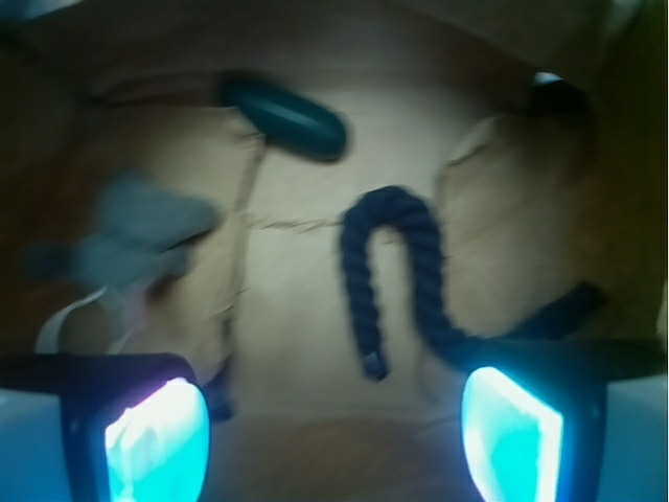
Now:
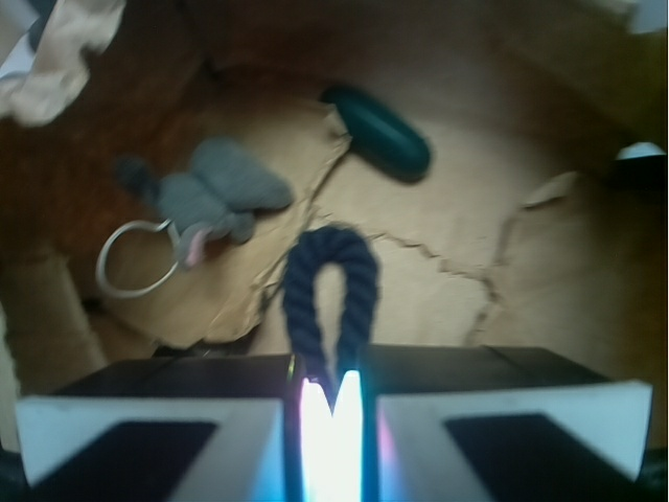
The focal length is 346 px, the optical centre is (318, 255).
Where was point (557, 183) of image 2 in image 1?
[477, 133]
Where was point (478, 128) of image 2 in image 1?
[388, 84]
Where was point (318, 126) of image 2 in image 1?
[222, 130]
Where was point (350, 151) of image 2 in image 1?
[267, 145]
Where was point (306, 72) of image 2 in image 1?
[192, 69]
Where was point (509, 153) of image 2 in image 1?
[425, 103]
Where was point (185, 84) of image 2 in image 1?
[65, 124]
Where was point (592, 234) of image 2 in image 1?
[521, 169]
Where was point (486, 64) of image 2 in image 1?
[380, 18]
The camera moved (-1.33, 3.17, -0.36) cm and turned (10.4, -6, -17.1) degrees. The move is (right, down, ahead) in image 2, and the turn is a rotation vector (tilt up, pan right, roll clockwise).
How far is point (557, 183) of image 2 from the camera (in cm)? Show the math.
Match in image 1: (477, 133)
Lens distortion: too large to triangulate
Depth by eye: about 15.9 cm
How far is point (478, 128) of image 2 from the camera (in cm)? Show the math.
Match in image 1: (388, 84)
Lens distortion: small
Corrected for the turn = (388, 84) rotated by (-10.4, 6, 17.1) degrees = (458, 183)
Disparity in y = 183 - 128 = 55 px
Pixels from centre = 183 - 255 = -72 px
Depth = (focal length * move down - pixels from centre * move ahead) / disparity = (346 * 3.17 - (-72) * (-0.36)) / 55 = (1096.82 - 25.92) / 55 = 1070.9 / 55 = 19.5 cm
